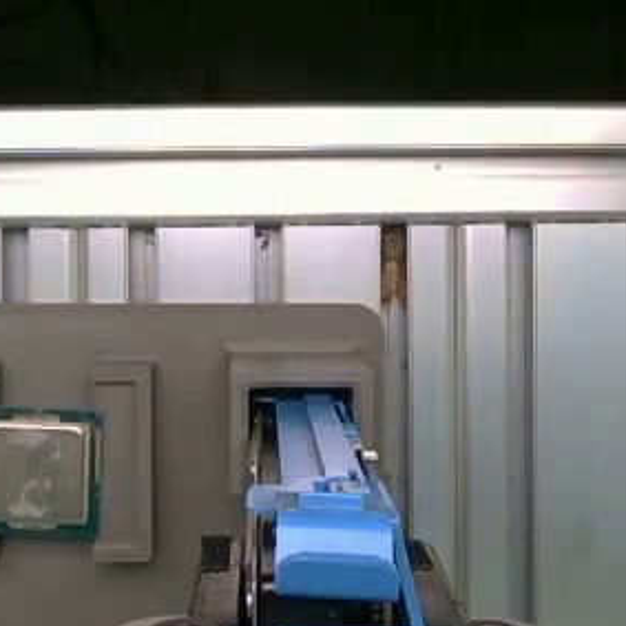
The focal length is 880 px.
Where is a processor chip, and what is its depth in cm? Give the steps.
Position in the image: (38, 458)
Opposite edges: (35, 533), (40, 411)
Apparent size = √((40 − 35)² + (533 − 411)²) = 122 px
Real size ≈ 3.6 cm
Depth = focal length × real size / apparent size = 880 × 3.6 / 122 = 26.0 cm
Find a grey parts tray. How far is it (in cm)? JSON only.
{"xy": [167, 372], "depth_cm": 26.7}
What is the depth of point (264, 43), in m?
1.096
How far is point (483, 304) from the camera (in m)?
0.280
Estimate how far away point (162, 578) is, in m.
0.268
